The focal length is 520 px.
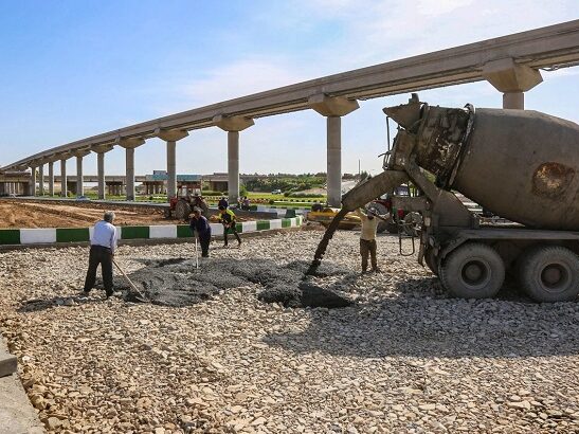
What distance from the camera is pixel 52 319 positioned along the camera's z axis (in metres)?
7.78

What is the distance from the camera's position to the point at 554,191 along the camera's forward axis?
9253 mm

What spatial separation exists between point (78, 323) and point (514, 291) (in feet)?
25.9

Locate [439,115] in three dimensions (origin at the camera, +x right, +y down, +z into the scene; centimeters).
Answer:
(279, -187, 955)

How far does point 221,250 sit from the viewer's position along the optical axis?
52.8 feet

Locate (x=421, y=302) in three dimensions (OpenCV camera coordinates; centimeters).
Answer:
(230, 148, 896)

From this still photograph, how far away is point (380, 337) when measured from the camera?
7.11 meters

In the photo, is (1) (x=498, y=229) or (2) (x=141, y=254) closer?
(1) (x=498, y=229)

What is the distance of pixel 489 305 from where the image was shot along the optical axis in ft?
28.4

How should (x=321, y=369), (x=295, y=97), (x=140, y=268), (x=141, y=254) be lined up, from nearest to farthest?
(x=321, y=369) → (x=140, y=268) → (x=141, y=254) → (x=295, y=97)

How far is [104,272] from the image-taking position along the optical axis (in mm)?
9265

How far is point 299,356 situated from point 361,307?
2.85 metres

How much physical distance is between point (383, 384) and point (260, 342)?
205 centimetres

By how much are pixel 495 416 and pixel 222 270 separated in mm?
7673

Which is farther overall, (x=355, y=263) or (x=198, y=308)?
(x=355, y=263)

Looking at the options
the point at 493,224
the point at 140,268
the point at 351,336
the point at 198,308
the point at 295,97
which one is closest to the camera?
the point at 351,336

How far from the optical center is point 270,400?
4.85 meters

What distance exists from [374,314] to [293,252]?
7.37 metres

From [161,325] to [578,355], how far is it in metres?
5.51

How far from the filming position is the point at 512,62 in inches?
918

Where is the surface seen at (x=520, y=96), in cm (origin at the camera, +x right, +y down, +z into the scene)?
(1094, -569, 2440)

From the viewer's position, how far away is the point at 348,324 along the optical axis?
779 cm

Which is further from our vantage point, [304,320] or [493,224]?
[493,224]
